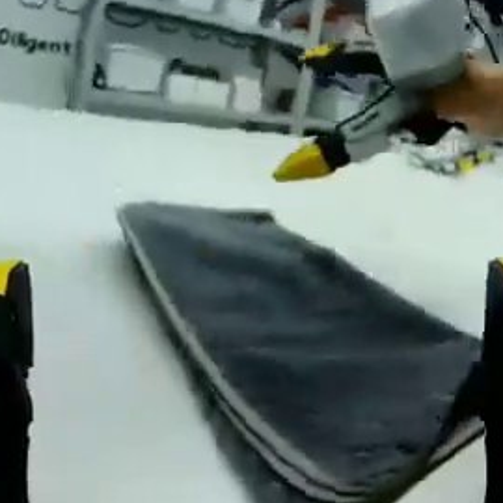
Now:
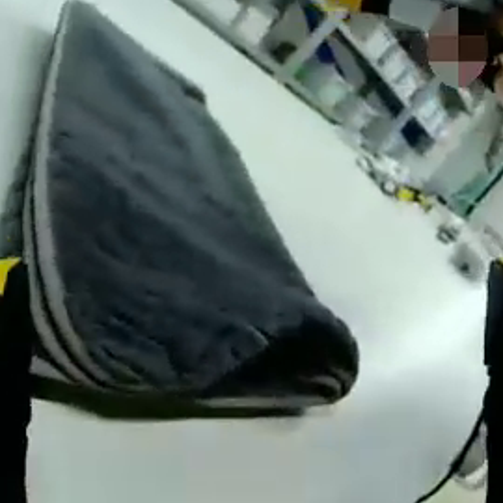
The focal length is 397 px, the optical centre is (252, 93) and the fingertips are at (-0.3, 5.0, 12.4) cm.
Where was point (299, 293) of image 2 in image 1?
[452, 343]
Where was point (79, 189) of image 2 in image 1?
[255, 381]
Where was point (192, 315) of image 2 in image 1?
[401, 416]
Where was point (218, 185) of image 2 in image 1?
[333, 294]
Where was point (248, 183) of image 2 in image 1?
[356, 274]
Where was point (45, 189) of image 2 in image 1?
[236, 395]
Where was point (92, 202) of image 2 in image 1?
[271, 385]
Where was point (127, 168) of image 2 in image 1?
[261, 335]
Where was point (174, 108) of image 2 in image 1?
[261, 250]
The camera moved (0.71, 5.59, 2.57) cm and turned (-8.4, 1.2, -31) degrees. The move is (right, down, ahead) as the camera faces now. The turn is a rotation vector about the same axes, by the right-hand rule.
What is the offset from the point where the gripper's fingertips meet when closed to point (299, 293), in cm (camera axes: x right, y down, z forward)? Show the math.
Match in image 1: (452, 343)
Lens distortion: too large to triangulate
Depth ≈ 19.2 cm
Right of the camera ≈ 2.5 cm
Down from the camera ≈ 10.7 cm
Offset = (right, down, depth) - fingertips = (2.5, 10.7, 19.2) - (-0.3, 5.0, 12.4) = (2.8, 5.7, 6.8) cm
Between the fingers? no
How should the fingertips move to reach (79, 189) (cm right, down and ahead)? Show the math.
Match in image 1: (255, 381)
Lens distortion: too large to triangulate
Depth ≈ 15.6 cm
Right of the camera ≈ -7.5 cm
Down from the camera ≈ 4.1 cm
Offset = (right, down, depth) - fingertips = (-7.5, 4.1, 15.6) - (-0.3, 5.0, 12.4) = (-7.2, -0.9, 3.2) cm
Between the fingers? no
